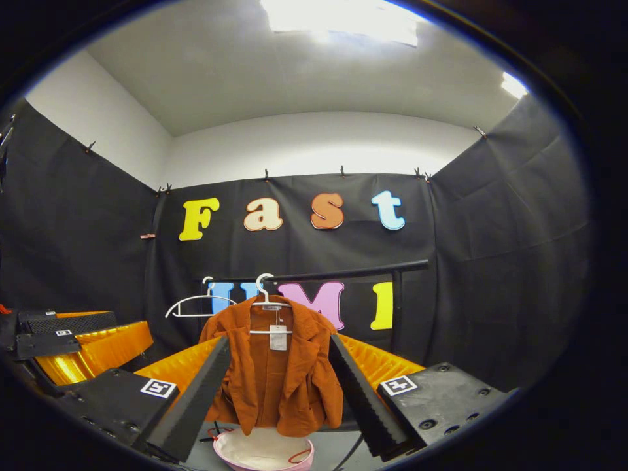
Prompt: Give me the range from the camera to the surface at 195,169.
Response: about 71.3 inches

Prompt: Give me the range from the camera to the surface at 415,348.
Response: about 36.4 inches

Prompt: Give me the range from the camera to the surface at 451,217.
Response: about 43.3 inches

